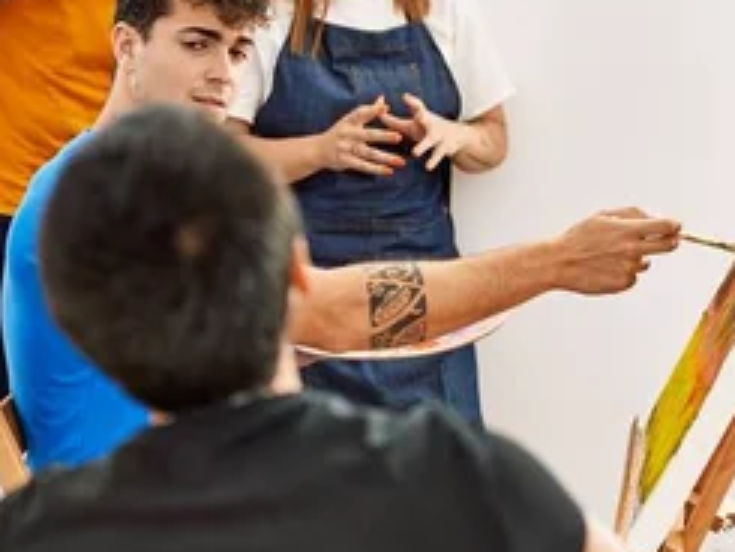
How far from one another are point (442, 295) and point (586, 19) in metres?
0.97

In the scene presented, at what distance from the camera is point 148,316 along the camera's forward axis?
0.93m

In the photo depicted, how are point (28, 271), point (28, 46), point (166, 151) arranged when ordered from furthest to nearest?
point (28, 46) → point (28, 271) → point (166, 151)

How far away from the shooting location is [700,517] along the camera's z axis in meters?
1.67

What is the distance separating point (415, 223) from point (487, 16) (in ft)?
1.20

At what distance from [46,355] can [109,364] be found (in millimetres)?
641

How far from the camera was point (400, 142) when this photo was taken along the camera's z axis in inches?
98.8

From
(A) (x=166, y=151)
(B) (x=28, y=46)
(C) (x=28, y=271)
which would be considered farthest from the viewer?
(B) (x=28, y=46)

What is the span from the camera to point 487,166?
8.47ft

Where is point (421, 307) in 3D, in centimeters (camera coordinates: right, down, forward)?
(5, 3, 177)

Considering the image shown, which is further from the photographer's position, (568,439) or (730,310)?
(568,439)

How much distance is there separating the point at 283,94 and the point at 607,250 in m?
0.85

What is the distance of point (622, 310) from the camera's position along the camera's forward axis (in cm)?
269

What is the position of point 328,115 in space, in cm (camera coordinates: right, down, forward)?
(-6, -23, 246)

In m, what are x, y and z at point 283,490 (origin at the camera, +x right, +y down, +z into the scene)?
(-0.05, 0.11, 0.92)

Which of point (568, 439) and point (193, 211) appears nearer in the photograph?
point (193, 211)

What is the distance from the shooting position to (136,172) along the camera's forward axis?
0.91 m

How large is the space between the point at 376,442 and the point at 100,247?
185 mm

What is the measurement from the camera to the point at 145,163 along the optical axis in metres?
0.91

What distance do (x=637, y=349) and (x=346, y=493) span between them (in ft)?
5.97

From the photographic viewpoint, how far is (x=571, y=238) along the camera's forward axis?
5.68 feet

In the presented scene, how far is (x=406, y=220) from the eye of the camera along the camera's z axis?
250 centimetres

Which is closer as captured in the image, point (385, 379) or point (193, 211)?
point (193, 211)
